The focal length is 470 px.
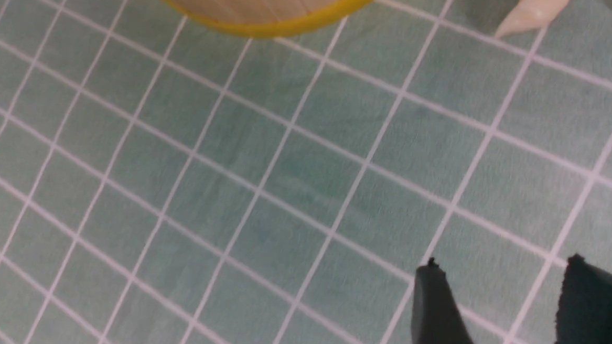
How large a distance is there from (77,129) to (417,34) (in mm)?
222

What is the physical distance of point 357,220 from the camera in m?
0.247

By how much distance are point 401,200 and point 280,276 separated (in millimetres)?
76

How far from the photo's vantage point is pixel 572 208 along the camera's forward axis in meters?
0.216

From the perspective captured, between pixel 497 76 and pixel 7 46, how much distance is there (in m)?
0.331

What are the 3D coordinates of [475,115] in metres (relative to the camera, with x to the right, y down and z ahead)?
(0.084, -0.028, 0.236)

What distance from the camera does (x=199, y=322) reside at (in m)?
0.267

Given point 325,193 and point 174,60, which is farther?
point 174,60

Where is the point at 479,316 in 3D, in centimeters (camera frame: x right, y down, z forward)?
(8.1, 6.8, 22.1)

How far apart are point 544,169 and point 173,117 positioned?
20.8cm

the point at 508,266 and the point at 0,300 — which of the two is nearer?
the point at 508,266

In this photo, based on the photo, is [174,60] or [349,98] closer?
[349,98]

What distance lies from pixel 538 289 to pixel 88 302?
0.253m

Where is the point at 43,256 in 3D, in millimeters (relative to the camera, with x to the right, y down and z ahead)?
(-169, 55, 309)

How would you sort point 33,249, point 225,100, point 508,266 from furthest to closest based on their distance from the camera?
point 33,249 > point 225,100 > point 508,266

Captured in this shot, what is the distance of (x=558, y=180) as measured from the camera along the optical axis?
220 mm

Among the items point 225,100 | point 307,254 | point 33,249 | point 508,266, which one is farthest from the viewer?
point 33,249

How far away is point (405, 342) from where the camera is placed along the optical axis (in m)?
0.229

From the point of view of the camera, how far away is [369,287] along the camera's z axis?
239mm

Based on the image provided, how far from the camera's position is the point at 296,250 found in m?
0.255

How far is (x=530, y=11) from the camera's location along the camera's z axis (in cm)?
22.3

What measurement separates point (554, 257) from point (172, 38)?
9.79 inches

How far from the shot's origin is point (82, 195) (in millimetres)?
306
